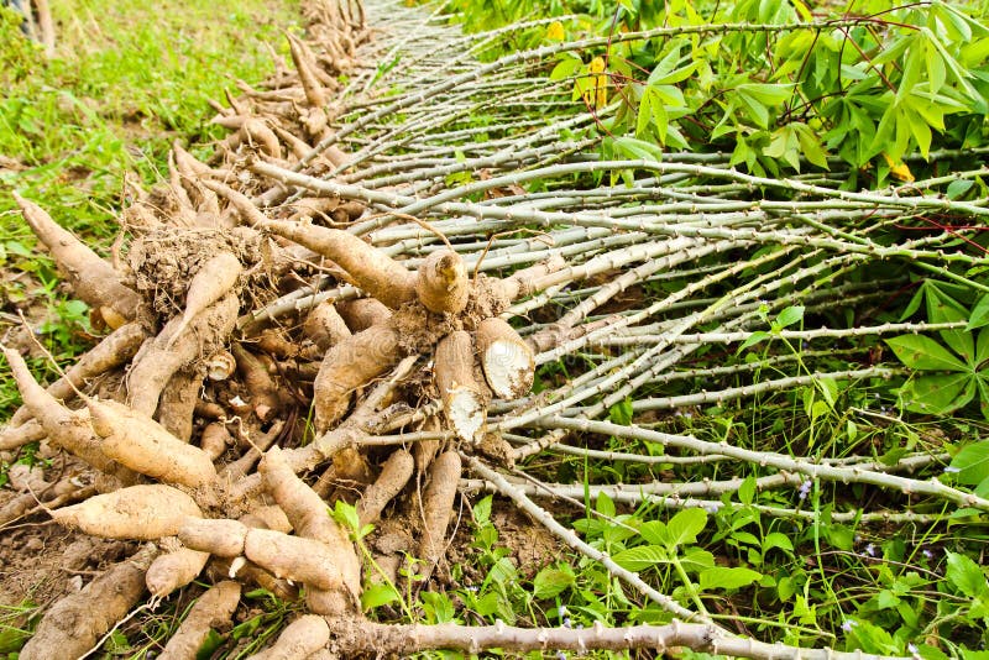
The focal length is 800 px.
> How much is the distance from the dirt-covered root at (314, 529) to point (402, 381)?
About 22.4cm.
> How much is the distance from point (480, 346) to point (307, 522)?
About 29.9cm.
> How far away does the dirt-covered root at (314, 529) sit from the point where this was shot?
About 96.4cm.
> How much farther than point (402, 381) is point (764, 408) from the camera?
About 30.0cm.
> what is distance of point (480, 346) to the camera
About 97.9cm.
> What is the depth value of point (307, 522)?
About 97.2cm.
